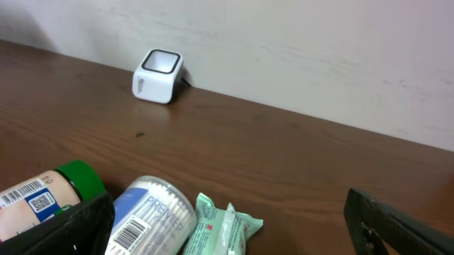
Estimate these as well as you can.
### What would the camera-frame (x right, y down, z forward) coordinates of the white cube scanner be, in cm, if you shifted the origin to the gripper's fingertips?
(-14.3, -13.7, 39.3)

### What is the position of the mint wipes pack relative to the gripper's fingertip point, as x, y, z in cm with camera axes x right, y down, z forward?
(0.1, 7.1, 14.5)

